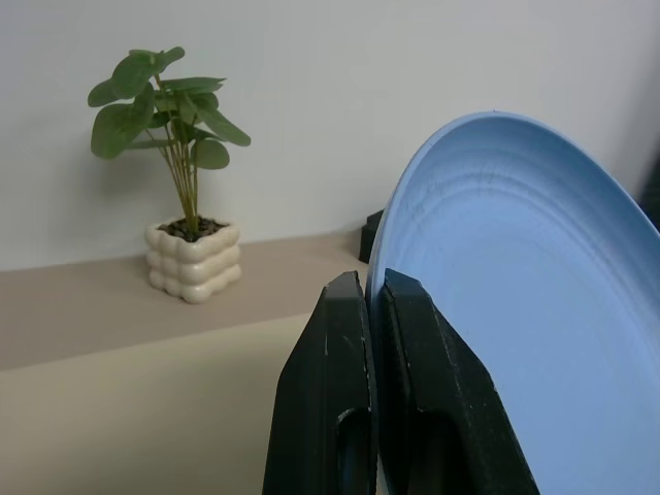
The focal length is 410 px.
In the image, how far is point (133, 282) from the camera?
51.7 centimetres

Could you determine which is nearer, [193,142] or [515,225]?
[515,225]

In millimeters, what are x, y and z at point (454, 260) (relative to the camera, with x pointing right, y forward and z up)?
(44, 144, -4)

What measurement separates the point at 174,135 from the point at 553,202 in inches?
15.98

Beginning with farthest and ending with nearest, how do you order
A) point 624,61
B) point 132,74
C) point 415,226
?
point 624,61 → point 132,74 → point 415,226

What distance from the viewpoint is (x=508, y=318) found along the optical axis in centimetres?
15.1

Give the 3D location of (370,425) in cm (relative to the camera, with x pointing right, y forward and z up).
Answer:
(0.6, 6.0, -2.6)

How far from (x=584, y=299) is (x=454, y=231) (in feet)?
0.27

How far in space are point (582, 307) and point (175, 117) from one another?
42.6 centimetres

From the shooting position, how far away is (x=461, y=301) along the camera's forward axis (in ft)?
0.46

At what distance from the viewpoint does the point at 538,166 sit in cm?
17.8

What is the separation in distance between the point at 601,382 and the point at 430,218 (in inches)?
4.18

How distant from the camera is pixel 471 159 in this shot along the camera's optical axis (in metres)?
0.16

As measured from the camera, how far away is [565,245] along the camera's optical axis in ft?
0.61

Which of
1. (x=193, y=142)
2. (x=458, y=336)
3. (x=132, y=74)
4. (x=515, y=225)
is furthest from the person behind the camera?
(x=193, y=142)

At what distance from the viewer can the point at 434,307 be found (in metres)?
0.08

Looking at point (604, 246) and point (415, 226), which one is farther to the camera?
point (604, 246)

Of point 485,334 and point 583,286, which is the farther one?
point 583,286

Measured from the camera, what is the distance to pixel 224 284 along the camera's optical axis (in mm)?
519

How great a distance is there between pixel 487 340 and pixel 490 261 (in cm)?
3.2

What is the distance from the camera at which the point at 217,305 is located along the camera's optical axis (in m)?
0.49

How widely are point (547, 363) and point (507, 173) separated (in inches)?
3.05

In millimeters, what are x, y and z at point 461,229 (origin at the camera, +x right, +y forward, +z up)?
(49, 151, 7)
